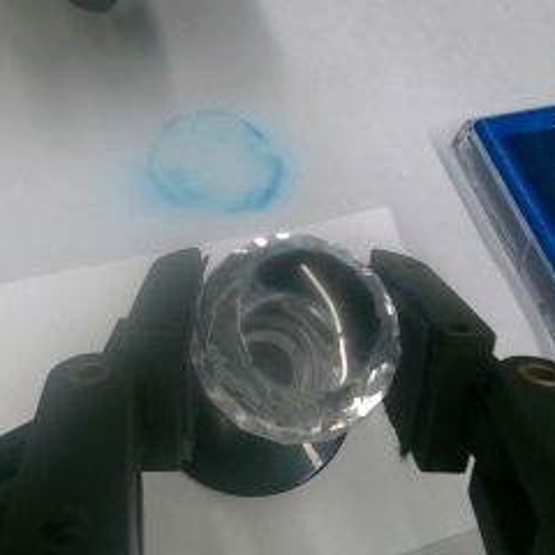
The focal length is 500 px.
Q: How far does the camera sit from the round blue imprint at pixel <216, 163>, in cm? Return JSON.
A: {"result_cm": 18.4}
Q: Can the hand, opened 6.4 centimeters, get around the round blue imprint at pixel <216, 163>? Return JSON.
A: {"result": true}
